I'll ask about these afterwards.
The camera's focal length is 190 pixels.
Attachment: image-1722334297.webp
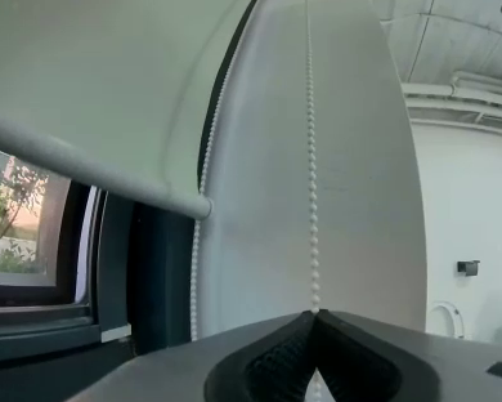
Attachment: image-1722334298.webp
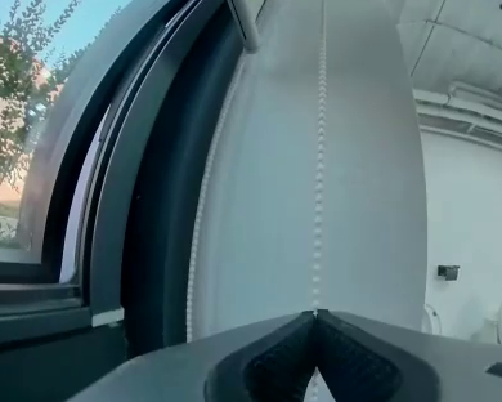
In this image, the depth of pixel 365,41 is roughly 196 millimeters.
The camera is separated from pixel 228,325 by 171 millimeters.
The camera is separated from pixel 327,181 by 167 millimeters.
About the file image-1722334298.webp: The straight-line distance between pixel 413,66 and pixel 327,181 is 2099 millimeters.
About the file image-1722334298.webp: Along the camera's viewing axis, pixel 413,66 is 1186 millimeters out.
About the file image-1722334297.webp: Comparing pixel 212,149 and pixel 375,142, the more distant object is pixel 212,149.
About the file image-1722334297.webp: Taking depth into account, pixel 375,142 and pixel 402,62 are 2016 millimeters apart.
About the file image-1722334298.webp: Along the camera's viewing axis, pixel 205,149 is 213 millimeters out.
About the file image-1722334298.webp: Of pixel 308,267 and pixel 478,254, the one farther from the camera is pixel 478,254.
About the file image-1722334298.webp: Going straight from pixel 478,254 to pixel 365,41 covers 2217 millimeters.
